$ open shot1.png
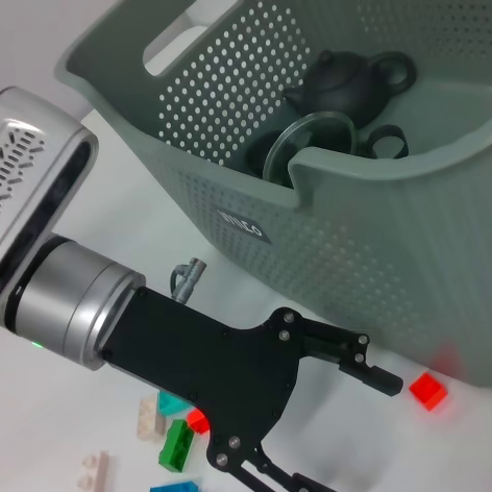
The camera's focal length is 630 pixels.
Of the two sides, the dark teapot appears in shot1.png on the right.
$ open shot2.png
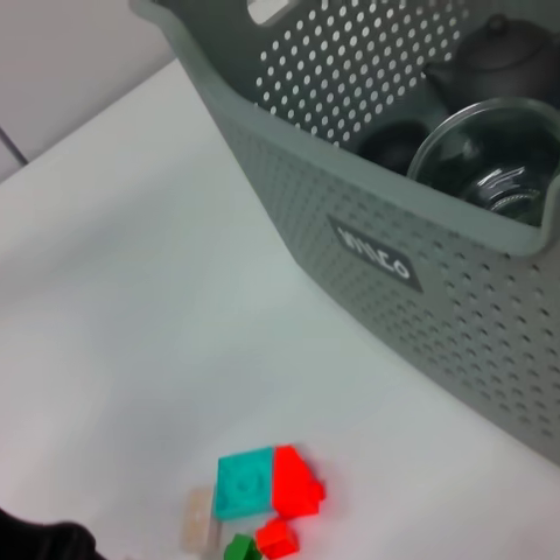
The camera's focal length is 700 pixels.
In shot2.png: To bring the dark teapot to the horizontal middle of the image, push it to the left.
